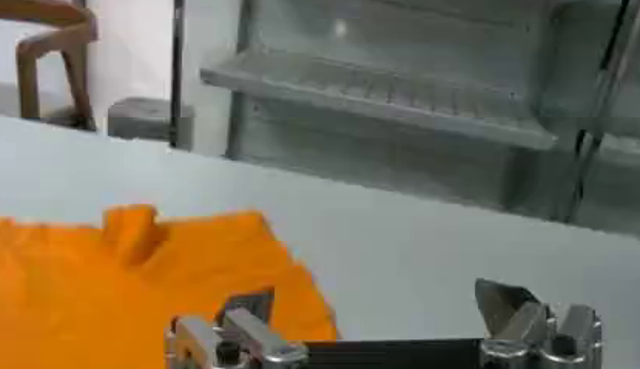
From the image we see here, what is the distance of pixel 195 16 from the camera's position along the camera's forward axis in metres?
1.243

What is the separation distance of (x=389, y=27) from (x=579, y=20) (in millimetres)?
531

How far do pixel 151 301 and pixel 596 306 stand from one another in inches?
14.28

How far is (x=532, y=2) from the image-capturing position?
1.422 meters

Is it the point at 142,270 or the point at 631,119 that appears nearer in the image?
the point at 142,270

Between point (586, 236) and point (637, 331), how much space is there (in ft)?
0.564

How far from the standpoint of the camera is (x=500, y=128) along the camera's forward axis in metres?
1.221

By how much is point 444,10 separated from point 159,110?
0.982 m

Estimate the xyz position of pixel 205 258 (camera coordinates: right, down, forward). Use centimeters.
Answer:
(-9.1, 6.0, 42.2)

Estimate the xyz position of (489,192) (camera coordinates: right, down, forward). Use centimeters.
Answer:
(55.3, 2.5, 162.1)

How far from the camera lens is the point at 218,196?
528 mm

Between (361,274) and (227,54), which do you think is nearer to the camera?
(361,274)

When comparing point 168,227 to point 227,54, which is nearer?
point 168,227

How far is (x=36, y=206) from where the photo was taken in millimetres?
468

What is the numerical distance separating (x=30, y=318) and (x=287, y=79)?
41.87 inches

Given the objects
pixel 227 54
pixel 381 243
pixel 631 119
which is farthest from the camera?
pixel 227 54

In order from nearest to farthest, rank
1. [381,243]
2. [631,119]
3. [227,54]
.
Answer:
[381,243], [631,119], [227,54]

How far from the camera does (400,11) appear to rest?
150.3cm

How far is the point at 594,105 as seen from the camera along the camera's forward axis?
1.061 meters

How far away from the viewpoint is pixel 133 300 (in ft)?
1.189

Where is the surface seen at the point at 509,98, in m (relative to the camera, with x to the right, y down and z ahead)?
(0.583, -0.265, 1.524)

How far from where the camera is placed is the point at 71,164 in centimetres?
55.4

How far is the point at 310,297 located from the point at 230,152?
4.522ft
